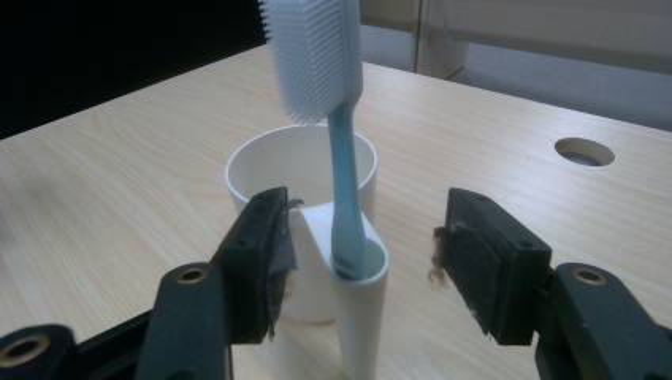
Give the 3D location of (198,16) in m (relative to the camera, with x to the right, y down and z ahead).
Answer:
(-0.263, -0.333, 0.659)

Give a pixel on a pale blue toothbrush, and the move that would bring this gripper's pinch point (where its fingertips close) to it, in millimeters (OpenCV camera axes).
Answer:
(346, 182), offset (-6, -8, -16)

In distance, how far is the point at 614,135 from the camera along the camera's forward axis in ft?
1.115

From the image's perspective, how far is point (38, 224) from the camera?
0.944 ft

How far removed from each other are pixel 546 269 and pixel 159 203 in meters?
0.301

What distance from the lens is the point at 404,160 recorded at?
1.072 feet

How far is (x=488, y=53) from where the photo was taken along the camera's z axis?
190.7cm

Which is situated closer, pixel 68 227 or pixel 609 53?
pixel 68 227

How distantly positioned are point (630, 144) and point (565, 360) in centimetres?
36.0

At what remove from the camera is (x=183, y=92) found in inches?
18.50

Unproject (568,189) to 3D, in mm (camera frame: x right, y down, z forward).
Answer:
(193, 0, 284)

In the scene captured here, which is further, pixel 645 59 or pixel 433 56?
pixel 433 56

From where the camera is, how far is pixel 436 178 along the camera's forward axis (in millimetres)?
304

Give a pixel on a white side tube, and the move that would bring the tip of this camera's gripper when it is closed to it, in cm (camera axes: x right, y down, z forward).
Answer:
[360, 309], offset (0.1, 3.8, 1.6)

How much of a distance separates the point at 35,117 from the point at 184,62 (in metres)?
0.259

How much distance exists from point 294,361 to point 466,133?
276 millimetres

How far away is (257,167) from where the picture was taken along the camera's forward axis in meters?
0.196

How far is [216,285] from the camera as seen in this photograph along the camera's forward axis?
6.4 cm

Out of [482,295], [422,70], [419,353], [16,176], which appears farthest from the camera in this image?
[422,70]
